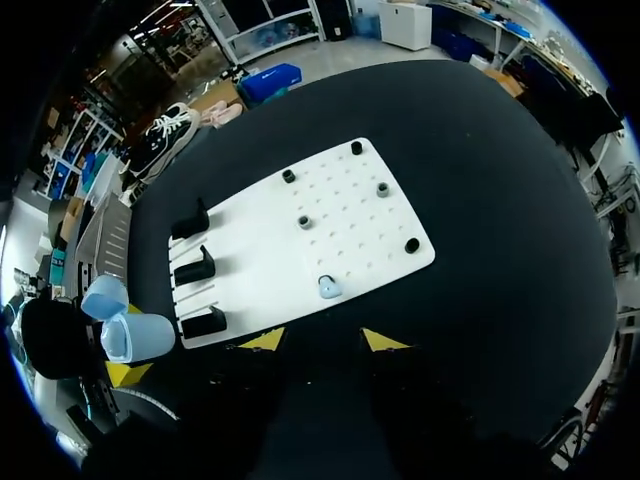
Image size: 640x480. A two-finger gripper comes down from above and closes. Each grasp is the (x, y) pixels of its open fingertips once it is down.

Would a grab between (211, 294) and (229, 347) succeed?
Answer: Yes

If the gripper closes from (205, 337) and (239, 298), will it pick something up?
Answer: No

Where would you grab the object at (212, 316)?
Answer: [[203, 306], [214, 344]]

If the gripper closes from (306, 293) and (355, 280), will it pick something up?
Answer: Yes

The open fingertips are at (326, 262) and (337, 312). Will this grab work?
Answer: Yes

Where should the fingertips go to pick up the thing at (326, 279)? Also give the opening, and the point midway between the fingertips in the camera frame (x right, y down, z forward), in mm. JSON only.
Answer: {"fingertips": [[310, 292], [351, 282]], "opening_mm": 36, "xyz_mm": [6, 31, 178]}

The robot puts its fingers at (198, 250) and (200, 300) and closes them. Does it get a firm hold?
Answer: Yes

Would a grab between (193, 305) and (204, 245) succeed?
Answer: Yes

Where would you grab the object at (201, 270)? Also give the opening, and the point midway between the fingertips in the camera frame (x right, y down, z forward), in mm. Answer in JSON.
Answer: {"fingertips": [[198, 256], [205, 289]], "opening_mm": 42, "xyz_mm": [-139, 24, 209]}

